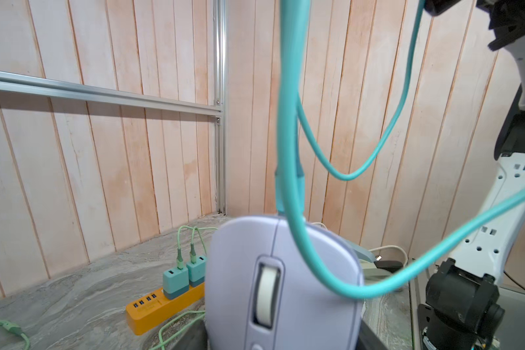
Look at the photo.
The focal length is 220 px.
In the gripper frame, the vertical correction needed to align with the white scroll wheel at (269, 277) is 4 cm up.
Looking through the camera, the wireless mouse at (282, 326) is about 7 cm away.
